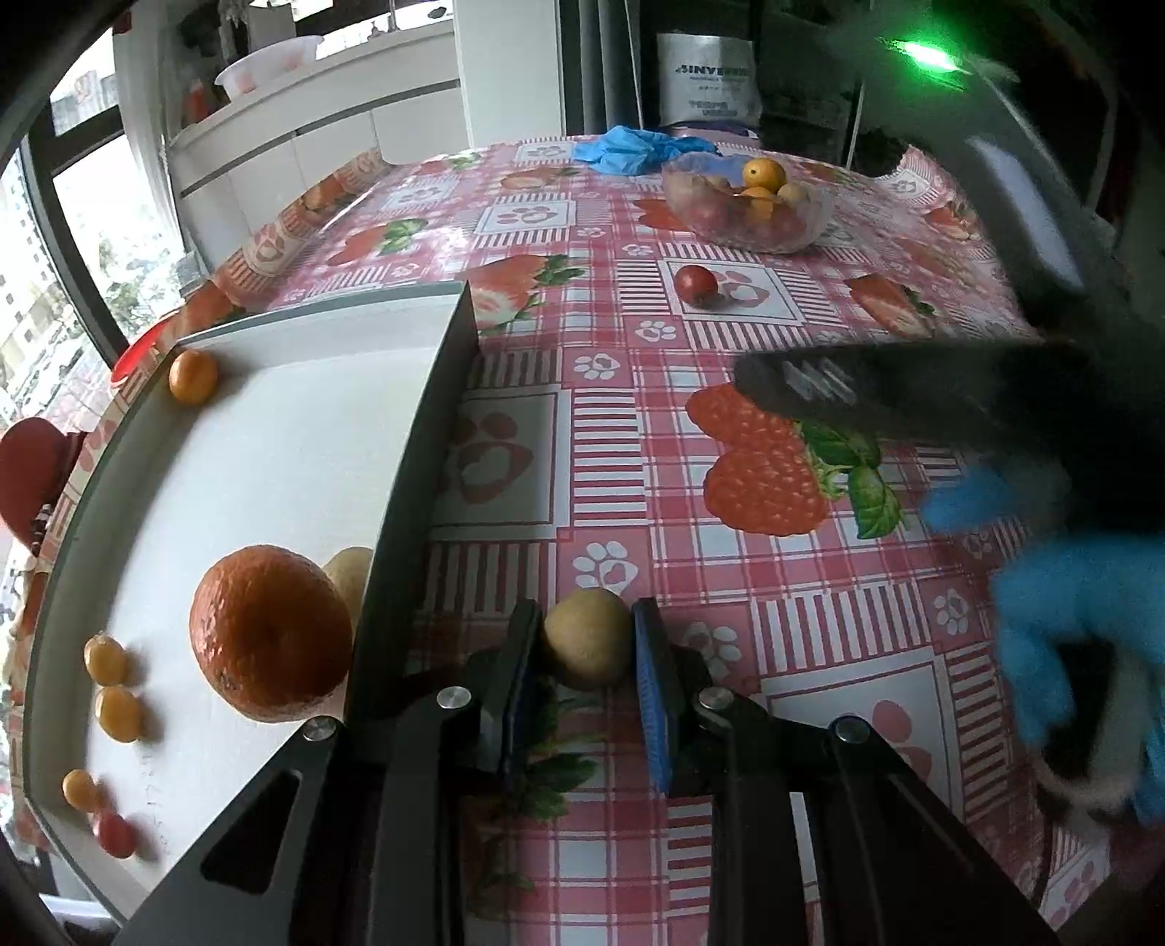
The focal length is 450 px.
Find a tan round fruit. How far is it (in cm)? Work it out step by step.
Position in the image: (588, 625)
Endpoints: (583, 588), (595, 689)
Apparent span = √((595 - 583)² + (689 - 588)²) = 102 px
True span ≈ 2.6 cm
Distance from the camera = focal length × true span / apparent span = 450 × 2.6 / 102 = 11.5 cm
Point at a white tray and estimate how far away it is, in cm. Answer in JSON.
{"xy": [297, 458], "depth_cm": 16.6}
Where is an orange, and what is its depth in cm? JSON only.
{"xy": [762, 172], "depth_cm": 25.1}
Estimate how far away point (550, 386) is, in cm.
18.6
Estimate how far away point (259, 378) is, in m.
0.20
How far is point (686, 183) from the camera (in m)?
0.23
